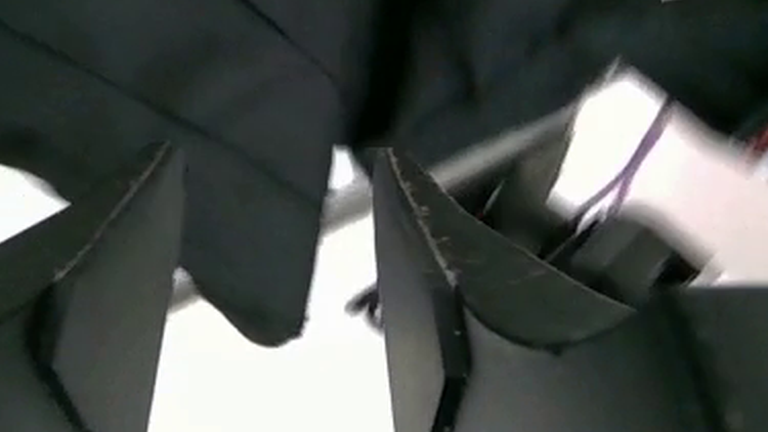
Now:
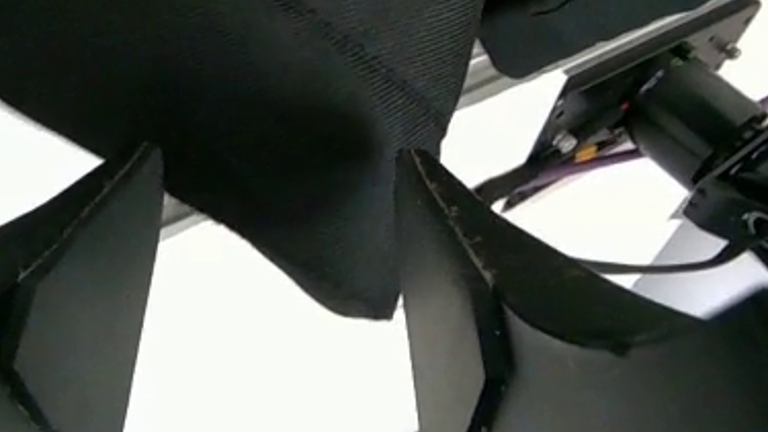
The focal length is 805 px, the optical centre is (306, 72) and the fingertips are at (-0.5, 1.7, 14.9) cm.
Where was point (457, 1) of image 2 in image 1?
[322, 140]
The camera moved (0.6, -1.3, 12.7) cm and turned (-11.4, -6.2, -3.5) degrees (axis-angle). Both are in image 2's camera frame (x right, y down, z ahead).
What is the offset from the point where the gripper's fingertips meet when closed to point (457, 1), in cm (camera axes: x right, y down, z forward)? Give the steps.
Match in image 1: (322, 140)
Lens distortion: small
Without the rotation = (322, 140) rotated by (11.4, 6.2, 3.5) degrees = (411, -17)
Disparity in x = 411 - 457 = -46 px
Pixels from centre = 411 - 306 = 105 px
Depth = (focal length · move right - pixels from centre · move ahead) / disparity = (805 · 0.6 - 105 · 12.7) / (-46) = (483 - 1333.5) / (-46) = -850.5 / (-46) = 18.5 cm
Right of the camera = (x - centre x) · depth / focal length = (457 - 306) · 18.5 / 805 = 3.5 cm
Down from the camera = (y - centre y) · depth / focal length = (1 - 72) · 18.5 / 805 = -1.6 cm
Offset = (right, down, depth) - fingertips = (3.5, -1.6, 18.5) - (-0.5, 1.7, 14.9) = (4.0, -3.3, 3.6) cm
Would closing now pinch that exact spot? no
